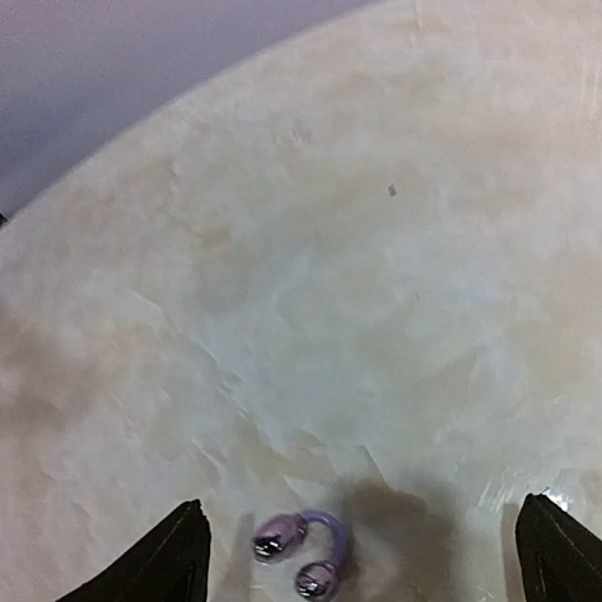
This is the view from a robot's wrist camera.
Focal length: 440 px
Current distance from fingertips to the shiny earbud? -> From the end effector fingertips to the shiny earbud it is 3.3 centimeters.
